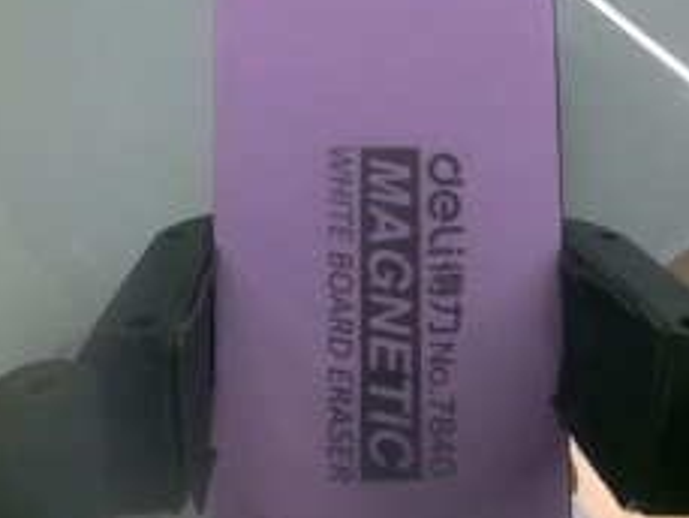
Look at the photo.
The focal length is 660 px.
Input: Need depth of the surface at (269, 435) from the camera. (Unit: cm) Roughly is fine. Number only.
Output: 9
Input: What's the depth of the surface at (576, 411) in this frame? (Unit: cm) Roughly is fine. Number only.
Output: 9
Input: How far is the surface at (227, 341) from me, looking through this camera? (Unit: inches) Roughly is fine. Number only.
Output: 4
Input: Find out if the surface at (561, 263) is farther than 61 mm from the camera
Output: yes
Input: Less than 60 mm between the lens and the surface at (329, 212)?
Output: no
